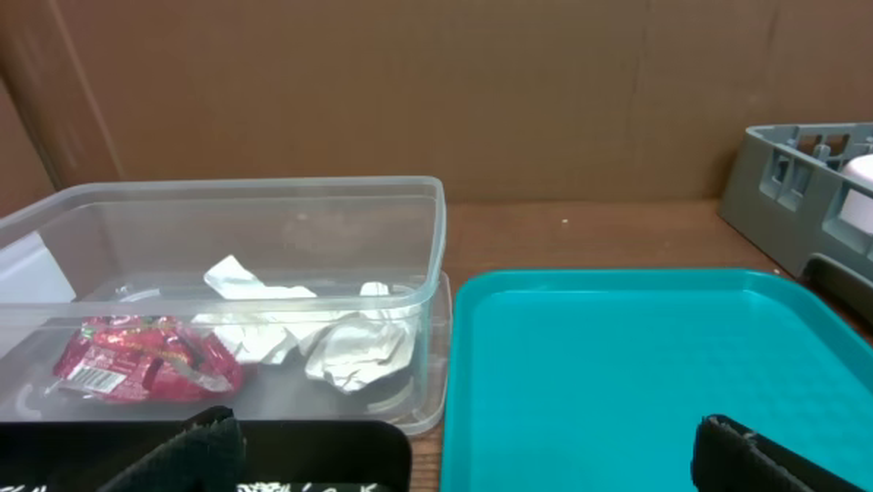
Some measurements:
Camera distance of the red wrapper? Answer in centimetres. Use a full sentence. The camera is separated from the red wrapper by 27.7 cm.
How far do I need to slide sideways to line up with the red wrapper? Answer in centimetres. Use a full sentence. Centering the tool tip on the red wrapper calls for a sideways translation of 19.7 cm left.
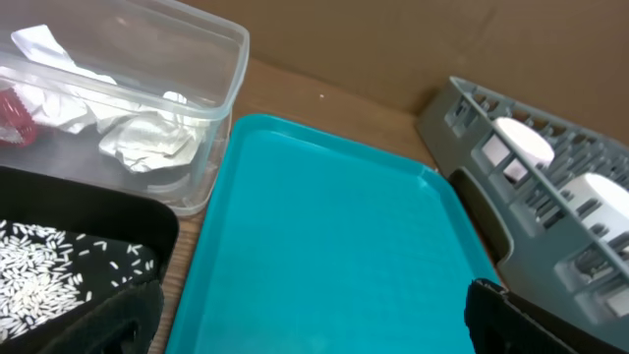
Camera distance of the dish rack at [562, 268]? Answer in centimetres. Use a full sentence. The camera is separated from the dish rack by 31.9 cm.
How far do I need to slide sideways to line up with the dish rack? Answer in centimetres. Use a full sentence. Centering the tool tip on the dish rack calls for a sideways translation of 25.0 cm right.
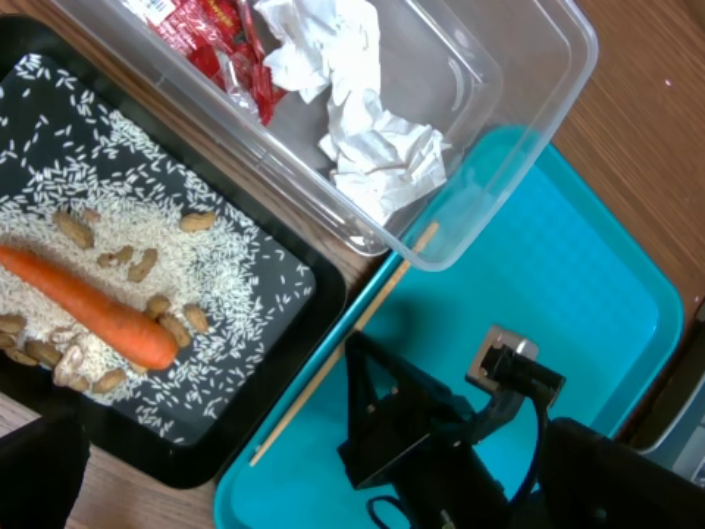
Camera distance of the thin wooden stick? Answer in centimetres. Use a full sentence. The camera is separated from the thin wooden stick by 38.1 cm.
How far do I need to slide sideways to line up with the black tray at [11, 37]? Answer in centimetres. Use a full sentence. Centering the tool tip on the black tray at [11, 37] calls for a sideways translation of 18.1 cm left.
